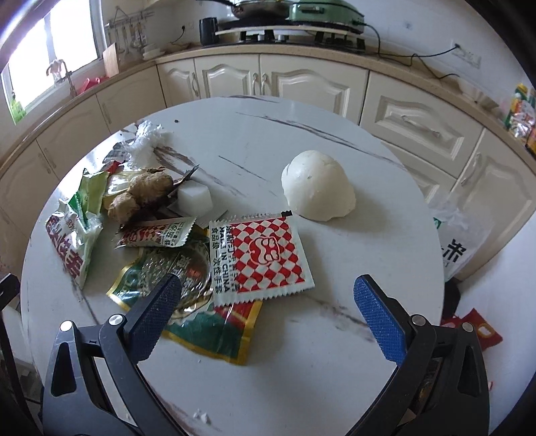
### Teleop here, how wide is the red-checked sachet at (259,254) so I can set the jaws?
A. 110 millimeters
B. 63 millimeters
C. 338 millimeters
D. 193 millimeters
B.

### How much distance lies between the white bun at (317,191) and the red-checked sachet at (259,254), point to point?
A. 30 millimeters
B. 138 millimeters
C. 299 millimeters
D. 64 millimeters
D.

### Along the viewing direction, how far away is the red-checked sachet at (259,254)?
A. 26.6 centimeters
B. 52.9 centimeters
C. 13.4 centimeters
C.

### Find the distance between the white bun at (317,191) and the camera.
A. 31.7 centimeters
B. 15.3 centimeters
B.

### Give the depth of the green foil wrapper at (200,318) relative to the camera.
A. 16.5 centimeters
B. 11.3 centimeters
B.

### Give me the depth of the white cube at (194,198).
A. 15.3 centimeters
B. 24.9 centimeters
A.

